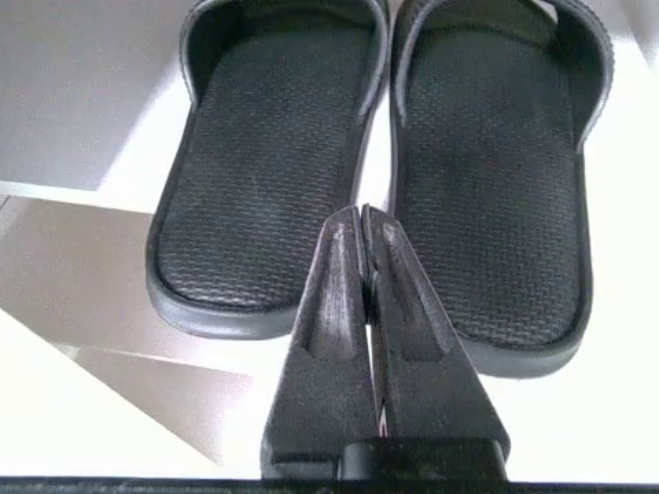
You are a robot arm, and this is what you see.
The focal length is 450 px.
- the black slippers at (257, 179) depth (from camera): 18.7 cm.
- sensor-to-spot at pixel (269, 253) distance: 17.3 cm.
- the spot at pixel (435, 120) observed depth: 19.9 cm.
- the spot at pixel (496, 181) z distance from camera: 18.7 cm.
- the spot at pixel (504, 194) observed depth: 18.5 cm.
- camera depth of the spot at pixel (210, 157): 19.2 cm.
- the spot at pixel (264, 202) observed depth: 18.2 cm.
